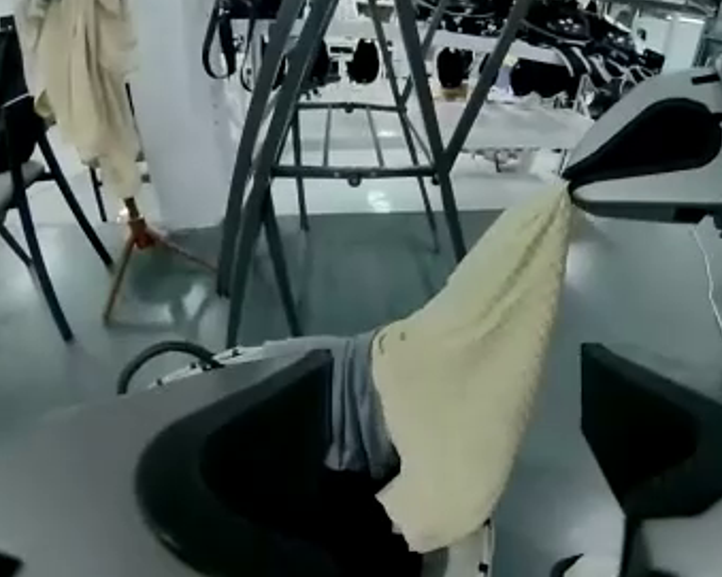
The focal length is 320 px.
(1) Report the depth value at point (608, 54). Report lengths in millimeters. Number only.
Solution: 874
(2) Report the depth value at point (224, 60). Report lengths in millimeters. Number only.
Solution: 908
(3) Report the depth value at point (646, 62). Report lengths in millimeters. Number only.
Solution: 819
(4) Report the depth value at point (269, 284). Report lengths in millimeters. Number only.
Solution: 1068
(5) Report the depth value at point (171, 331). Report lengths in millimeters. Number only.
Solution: 941
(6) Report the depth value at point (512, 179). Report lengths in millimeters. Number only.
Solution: 1817
